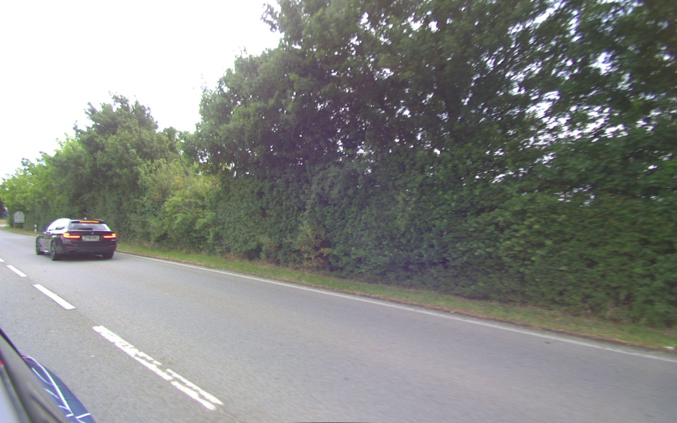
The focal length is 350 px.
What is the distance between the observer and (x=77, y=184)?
23720 millimetres

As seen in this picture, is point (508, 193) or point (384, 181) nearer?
point (508, 193)

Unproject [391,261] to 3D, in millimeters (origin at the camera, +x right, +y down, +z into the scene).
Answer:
(1430, 1212, 8566)

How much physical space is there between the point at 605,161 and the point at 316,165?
255 inches

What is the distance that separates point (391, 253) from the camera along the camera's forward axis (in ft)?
27.9

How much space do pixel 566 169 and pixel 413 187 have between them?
3.01 meters

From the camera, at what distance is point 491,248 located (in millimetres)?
6937

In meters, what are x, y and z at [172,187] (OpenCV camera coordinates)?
(-7.54, -1.07, 16.52)

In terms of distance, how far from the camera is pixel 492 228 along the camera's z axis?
6875mm

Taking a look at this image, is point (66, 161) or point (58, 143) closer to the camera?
point (66, 161)

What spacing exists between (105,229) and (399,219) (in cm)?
981

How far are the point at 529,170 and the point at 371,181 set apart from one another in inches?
134

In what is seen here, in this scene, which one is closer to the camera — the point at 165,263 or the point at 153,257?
the point at 165,263

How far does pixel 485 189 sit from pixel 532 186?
0.83 m

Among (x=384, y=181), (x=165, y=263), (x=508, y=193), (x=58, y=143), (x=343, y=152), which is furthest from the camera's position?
(x=58, y=143)

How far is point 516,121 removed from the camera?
6740mm

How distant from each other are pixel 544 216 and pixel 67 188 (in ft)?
95.1

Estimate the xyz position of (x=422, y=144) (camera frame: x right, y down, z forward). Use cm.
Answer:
(199, -142, 787)

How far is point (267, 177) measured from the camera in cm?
1165

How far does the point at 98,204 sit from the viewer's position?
22527 millimetres

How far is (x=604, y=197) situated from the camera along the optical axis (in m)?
6.15

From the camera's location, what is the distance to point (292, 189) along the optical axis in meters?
10.8

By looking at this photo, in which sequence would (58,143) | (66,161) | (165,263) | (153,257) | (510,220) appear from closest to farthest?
1. (510,220)
2. (165,263)
3. (153,257)
4. (66,161)
5. (58,143)
